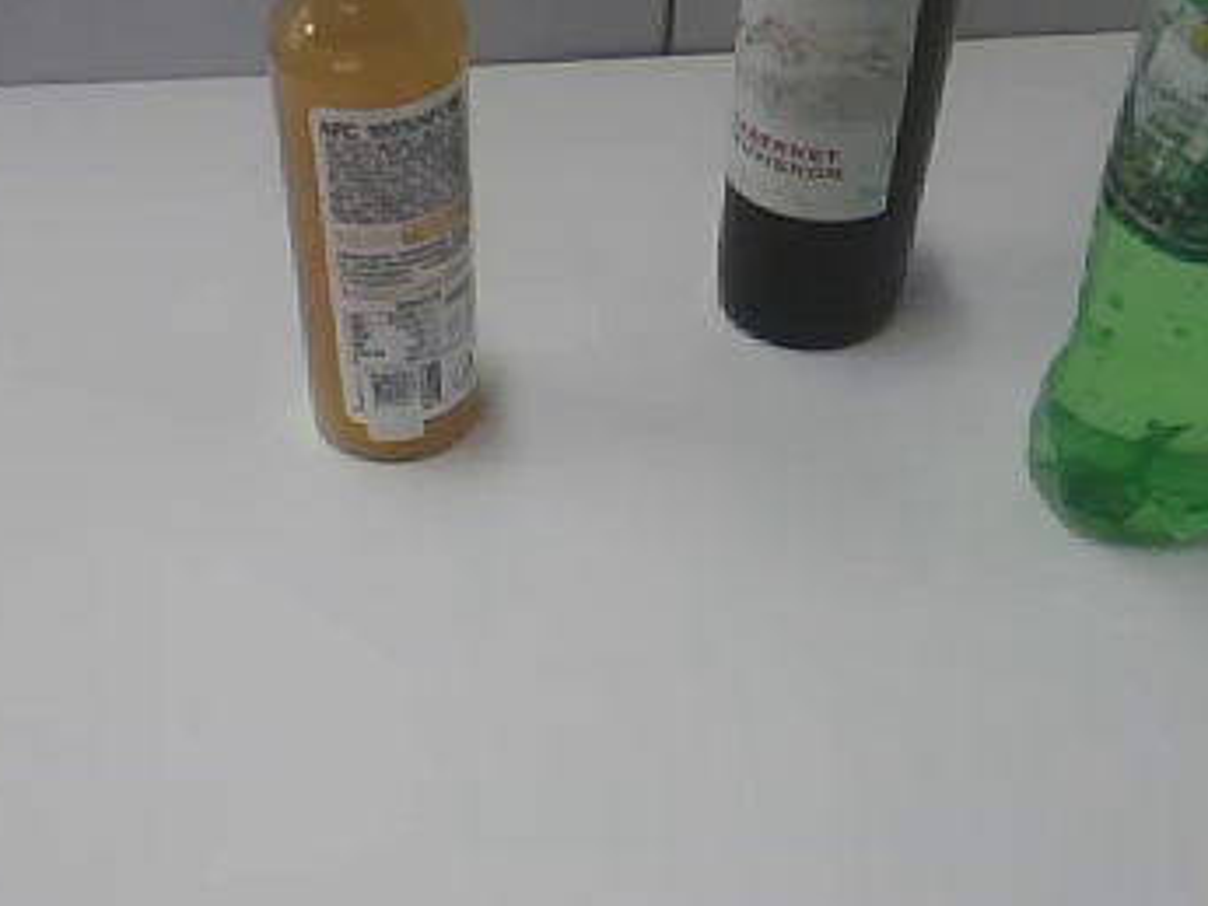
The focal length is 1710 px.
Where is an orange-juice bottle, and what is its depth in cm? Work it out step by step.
Location: (369, 26)
Edge pixels: (289, 175), (467, 169)
Size in the image = √((467 - 289)² + (175 - 169)²) = 178 px
Real size ≈ 4.9 cm
Depth = focal length × real size / size in the image = 1710 × 4.9 / 178 = 47.1 cm
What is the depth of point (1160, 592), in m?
0.494
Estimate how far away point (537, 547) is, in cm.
51.0
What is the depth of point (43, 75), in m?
0.692
